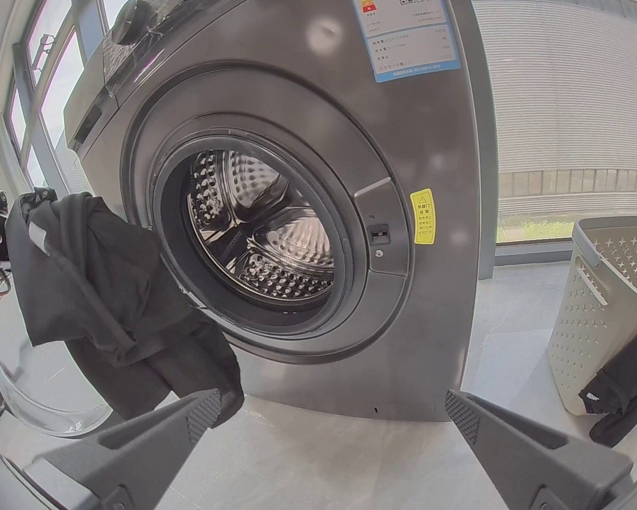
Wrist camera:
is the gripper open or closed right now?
it's wide open
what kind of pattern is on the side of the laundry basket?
small star-like cutout holes
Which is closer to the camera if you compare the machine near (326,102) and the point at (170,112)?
the machine near (326,102)
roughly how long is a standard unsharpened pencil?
about 19 cm
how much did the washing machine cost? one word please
unknown
